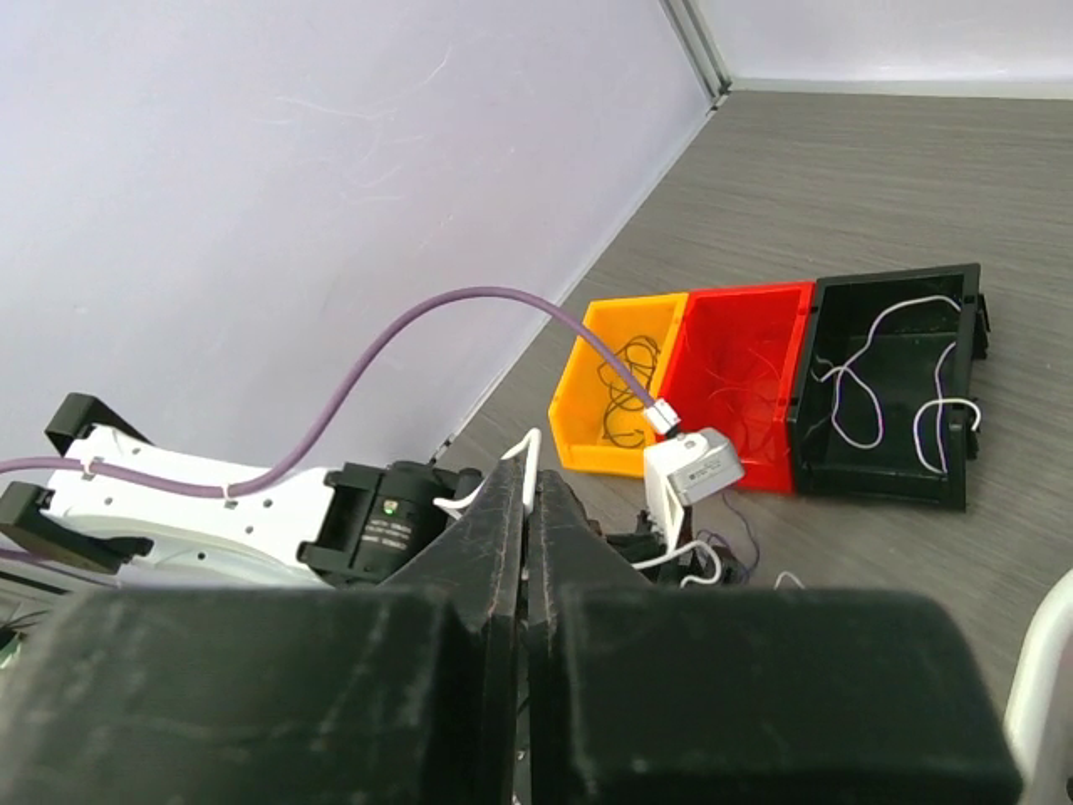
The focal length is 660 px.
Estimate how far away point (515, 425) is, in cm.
80.8
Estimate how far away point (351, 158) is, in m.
0.73
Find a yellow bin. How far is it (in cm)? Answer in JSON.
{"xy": [601, 431], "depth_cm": 71.2}
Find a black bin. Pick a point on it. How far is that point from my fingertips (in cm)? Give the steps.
Where the fingertips would meet: pixel (526, 481), depth ≈ 14.9 cm
Black bin: pixel (944, 327), depth ≈ 54.2 cm
Forward = object depth - fingertip depth = 54.2 - 14.9 = 39.3 cm
Right of the fingertips ≈ 34.1 cm
Down from the fingertips ≈ -8.0 cm
Distance = √(forward² + right² + down²) = √(39.3² + 34.1² + (-8.0)²) = 52.6 cm
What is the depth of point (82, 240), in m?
0.62
